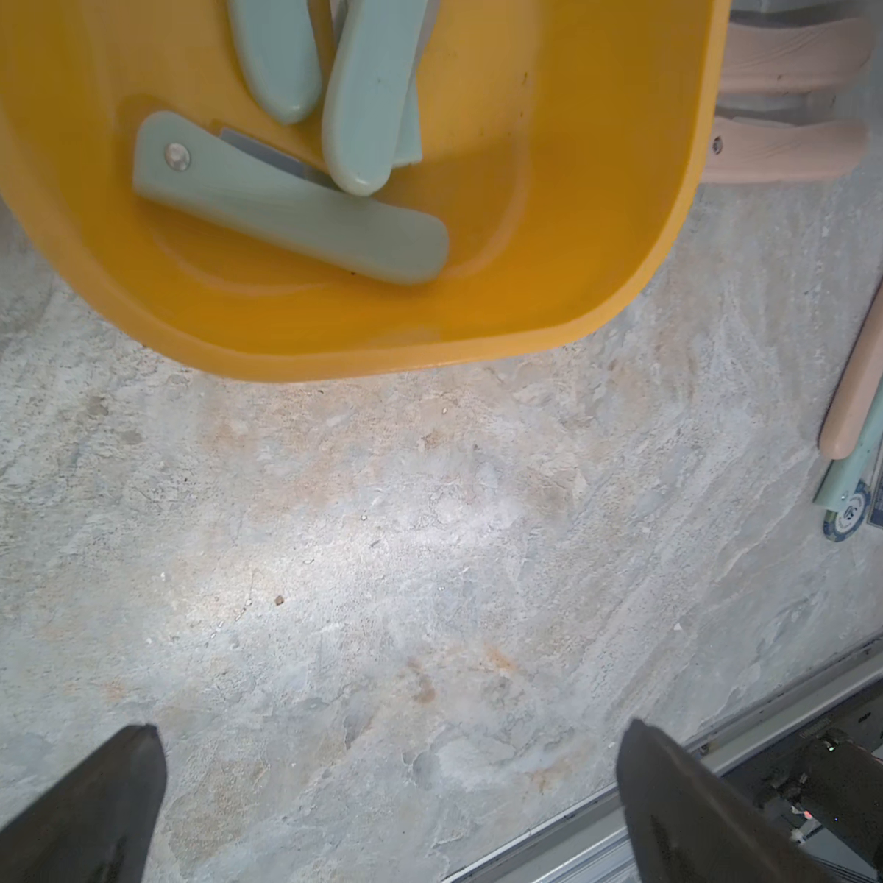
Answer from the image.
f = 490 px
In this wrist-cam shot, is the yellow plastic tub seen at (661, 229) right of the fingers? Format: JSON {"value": true}
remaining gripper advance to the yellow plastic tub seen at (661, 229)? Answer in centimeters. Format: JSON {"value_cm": 8.3}
